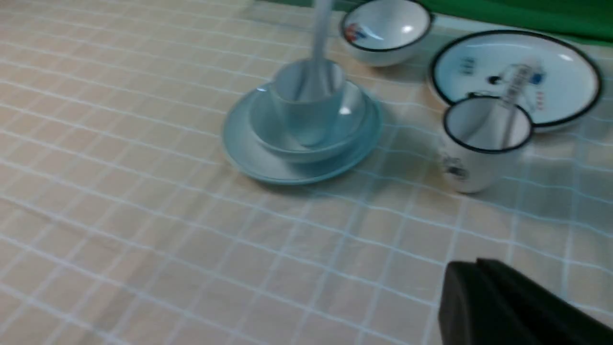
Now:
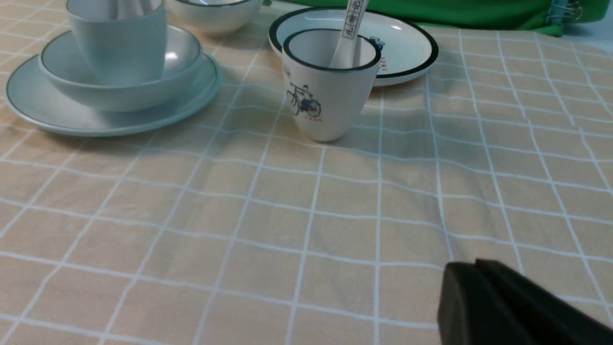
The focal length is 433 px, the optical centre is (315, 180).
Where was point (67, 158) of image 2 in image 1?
[262, 198]
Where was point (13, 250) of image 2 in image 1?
[231, 274]
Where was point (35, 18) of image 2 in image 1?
[232, 52]
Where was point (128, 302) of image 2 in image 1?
[304, 328]
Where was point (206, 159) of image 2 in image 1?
[361, 206]
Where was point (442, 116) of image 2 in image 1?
[593, 168]
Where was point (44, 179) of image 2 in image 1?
[247, 216]
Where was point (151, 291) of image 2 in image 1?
[319, 322]
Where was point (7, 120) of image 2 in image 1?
[221, 159]
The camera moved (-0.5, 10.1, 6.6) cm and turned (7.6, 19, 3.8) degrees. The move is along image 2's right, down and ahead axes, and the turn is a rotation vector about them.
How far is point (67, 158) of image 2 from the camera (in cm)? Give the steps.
Same point in image 1: (262, 198)
Lens distortion: small
Corrected for the turn = (262, 198) rotated by (-7.6, -19, -3.8) degrees = (105, 271)
Parallax in y = 271 − 158 = 113 px
Pixels from centre = 271 − 180 = 91 px
Depth = (focal length × move down − pixels from centre × move ahead) / parallax = (433 × 10.1 − 91 × 6.6) / 113 = (4373.3 − 600.6) / 113 = 3772.7 / 113 = 33.4 cm
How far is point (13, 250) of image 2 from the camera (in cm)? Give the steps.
Same point in image 1: (231, 274)
Lens distortion: small
Corrected for the turn = (231, 274) rotated by (-7.6, -19, -3.8) degrees = (68, 366)
Parallax in y = 366 − 250 = 116 px
Pixels from centre = 366 − 180 = 186 px
Depth = (focal length × move down − pixels from centre × move ahead) / parallax = (433 × 10.1 − 186 × 6.6) / 116 = (4373.3 − 1227.6) / 116 = 3145.7 / 116 = 27.1 cm
